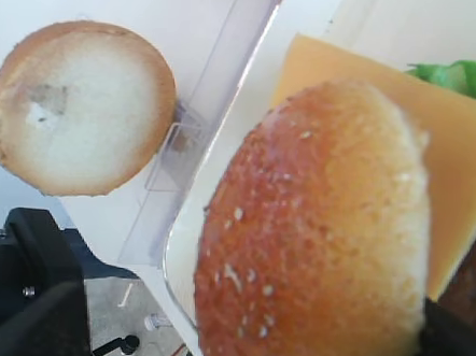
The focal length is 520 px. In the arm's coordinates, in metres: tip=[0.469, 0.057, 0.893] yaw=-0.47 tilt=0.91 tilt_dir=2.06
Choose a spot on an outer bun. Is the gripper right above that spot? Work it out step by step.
Outer bun: pixel (81, 102)
Where the gripper would land: (441, 298)
Error right in the picture ≈ -0.145 m
Error up in the picture ≈ 0.090 m
Picture right, in the arm's axes = (cos(yaw), sin(yaw)) = (cos(-0.47), sin(-0.47)) = (0.892, -0.453)
Picture up, in the arm's axes = (-sin(yaw), cos(yaw)) = (0.453, 0.892)
Move = error right × picture right + error up × picture up = -0.145 × (0.892, -0.453) + 0.090 × (0.453, 0.892) = (-0.089, 0.146) m
Goal = tip + move = (0.469, 0.057) + (-0.089, 0.146) = (0.380, 0.203) m
Length of the move = √((-0.089)² + 0.146²) = 0.171 m
Lined up (within 0.02 m)? 0.171 ≥ 0.02, so no
